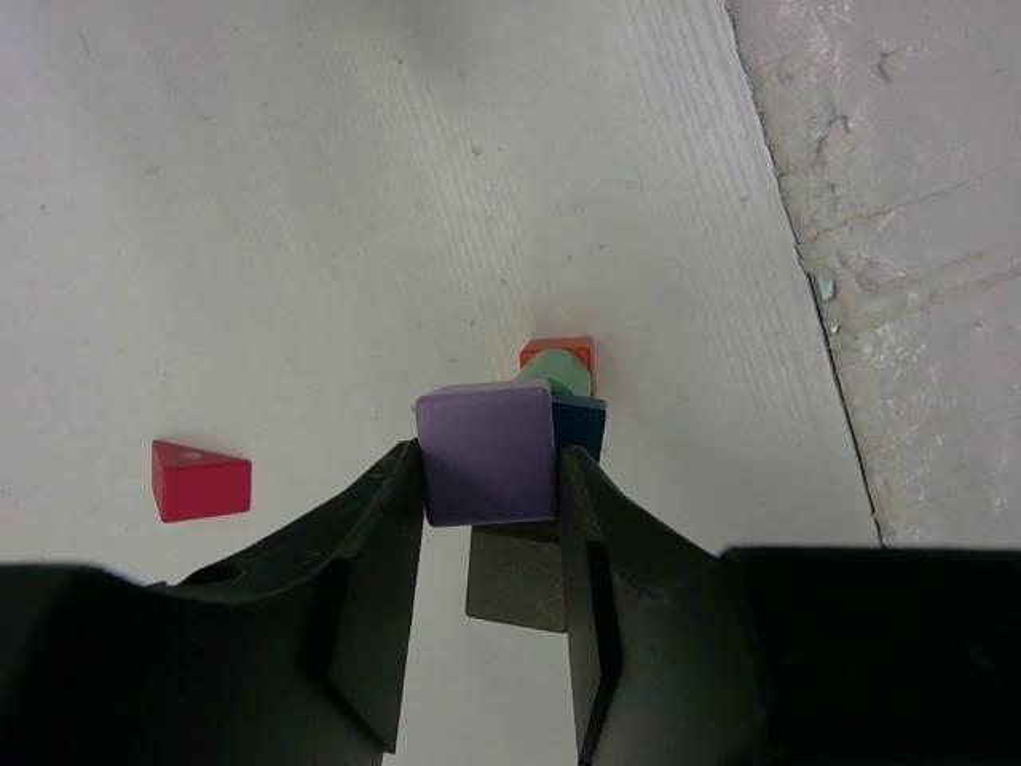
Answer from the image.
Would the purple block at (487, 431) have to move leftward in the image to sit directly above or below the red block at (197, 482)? yes
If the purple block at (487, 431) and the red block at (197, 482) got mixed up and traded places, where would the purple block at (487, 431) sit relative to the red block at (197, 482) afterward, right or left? left
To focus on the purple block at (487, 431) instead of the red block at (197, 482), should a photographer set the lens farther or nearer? nearer
